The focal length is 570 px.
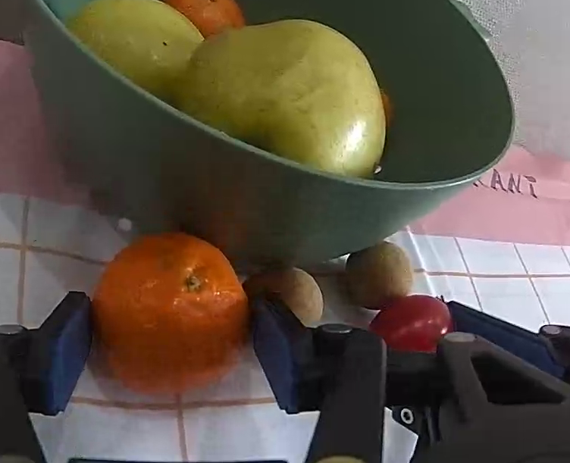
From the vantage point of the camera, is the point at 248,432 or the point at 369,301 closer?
the point at 248,432

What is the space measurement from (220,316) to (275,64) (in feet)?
0.22

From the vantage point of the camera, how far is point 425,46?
25.3cm

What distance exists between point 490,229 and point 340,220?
0.17 m

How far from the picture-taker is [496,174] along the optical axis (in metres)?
0.33

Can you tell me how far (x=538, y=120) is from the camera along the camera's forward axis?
1.408 ft

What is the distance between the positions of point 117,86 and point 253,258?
0.07 metres

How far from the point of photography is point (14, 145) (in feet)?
0.61

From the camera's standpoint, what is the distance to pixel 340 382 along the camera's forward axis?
0.291ft

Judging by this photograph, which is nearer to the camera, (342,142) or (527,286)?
(342,142)

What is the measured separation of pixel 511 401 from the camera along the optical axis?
88mm

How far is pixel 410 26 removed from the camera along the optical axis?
25.8cm

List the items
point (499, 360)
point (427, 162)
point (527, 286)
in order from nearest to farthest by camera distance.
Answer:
1. point (499, 360)
2. point (427, 162)
3. point (527, 286)

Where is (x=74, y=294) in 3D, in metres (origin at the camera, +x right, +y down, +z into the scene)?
(-0.053, 0.017, 0.136)

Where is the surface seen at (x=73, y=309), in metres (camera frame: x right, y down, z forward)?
(-0.049, 0.019, 0.124)

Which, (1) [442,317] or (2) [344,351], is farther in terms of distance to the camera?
(1) [442,317]

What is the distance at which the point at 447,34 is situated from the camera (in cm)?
24.5

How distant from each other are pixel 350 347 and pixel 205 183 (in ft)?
0.20

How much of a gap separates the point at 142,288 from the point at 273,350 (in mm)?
36

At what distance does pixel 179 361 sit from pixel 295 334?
34 millimetres

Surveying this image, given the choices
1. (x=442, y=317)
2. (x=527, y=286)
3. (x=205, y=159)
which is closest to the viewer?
(x=205, y=159)

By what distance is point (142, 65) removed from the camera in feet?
0.54

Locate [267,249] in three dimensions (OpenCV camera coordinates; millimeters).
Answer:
(-5, 5, 168)
